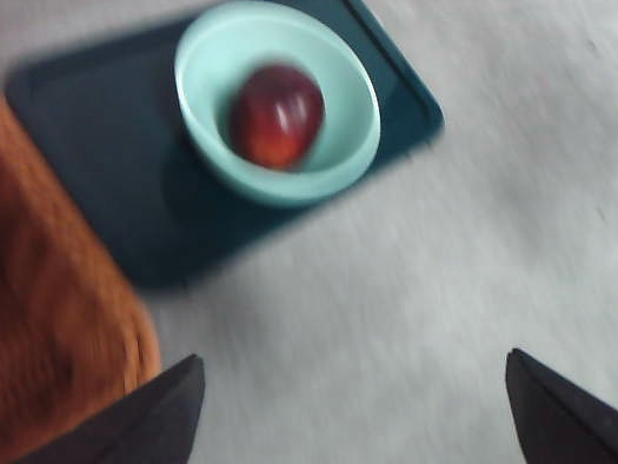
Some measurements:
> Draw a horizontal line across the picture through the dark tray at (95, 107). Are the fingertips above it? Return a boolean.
false
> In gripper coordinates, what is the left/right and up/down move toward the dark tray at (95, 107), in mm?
left by 162 / up by 31
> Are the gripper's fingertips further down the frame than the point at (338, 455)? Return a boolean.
false
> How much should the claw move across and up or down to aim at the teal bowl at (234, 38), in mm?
left by 79 / up by 71
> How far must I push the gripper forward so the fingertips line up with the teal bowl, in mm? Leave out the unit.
259
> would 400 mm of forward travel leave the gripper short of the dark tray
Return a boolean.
false
